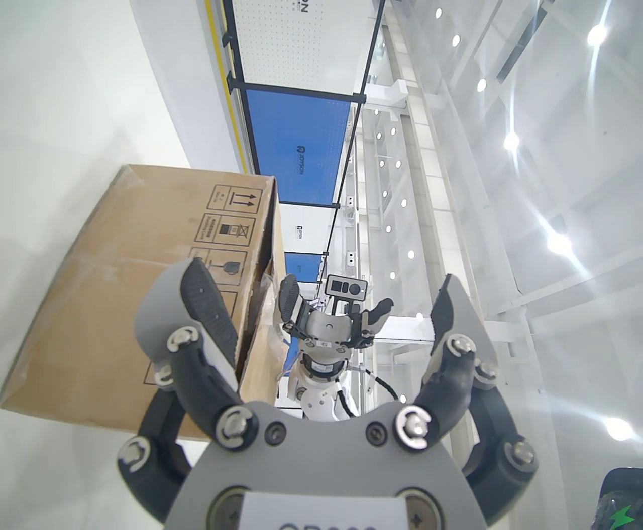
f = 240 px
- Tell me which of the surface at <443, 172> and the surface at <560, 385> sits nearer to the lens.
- The surface at <560, 385> sits closer.
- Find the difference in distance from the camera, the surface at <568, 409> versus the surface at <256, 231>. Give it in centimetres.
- by 309 cm
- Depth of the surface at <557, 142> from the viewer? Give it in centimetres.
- It's about 359 cm away.
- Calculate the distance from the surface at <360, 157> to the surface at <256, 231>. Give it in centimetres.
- Somewhere around 834 cm.
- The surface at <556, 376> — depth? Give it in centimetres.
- Roughly 358 cm from the viewpoint.
